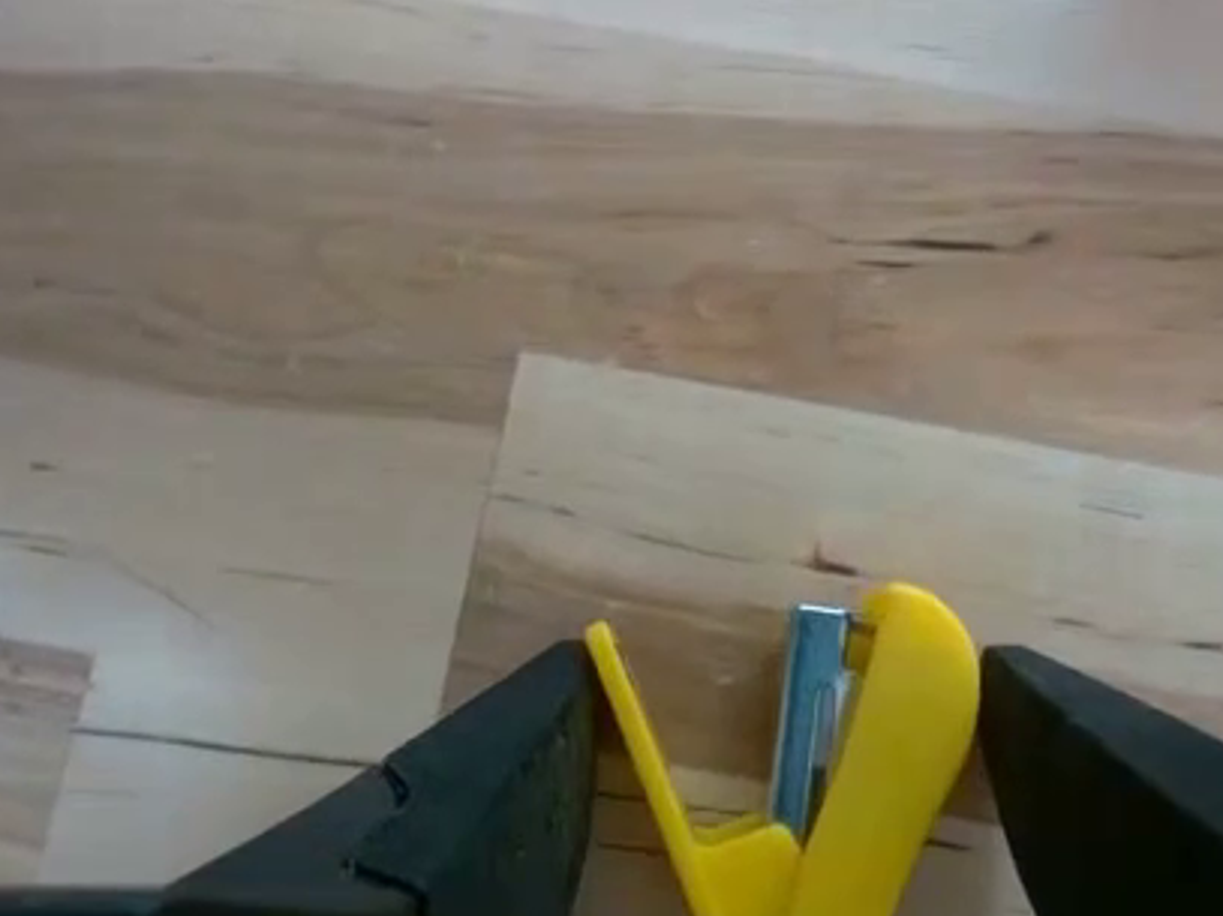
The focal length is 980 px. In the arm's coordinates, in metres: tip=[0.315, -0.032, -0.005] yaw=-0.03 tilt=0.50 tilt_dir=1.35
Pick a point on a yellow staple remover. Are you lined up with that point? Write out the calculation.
Yellow staple remover: at (878, 767)
Where the gripper would land: (792, 689)
Offset right in the image ≈ 0.006 m
Offset up in the image ≈ -0.007 m
Image right, in the arm's axes = (cos(yaw), sin(yaw)) = (cos(-0.03), sin(-0.03)) = (1.000, -0.030)
Image up, in the arm's axes = (-sin(yaw), cos(yaw)) = (0.030, 1.000)
Move = offset right * image right + offset up * image up = 0.006 * (1.000, -0.030) + (-0.007) * (0.030, 1.000) = (0.006, -0.007) m
Goal = tip + move = (0.315, -0.032) + (0.006, -0.007) = (0.321, -0.039) m
Distance to move = sqrt(0.006^2 + (-0.007)^2) = 0.009 m
Lined up (within 0.02 m)? 0.009 < 0.02, so yes
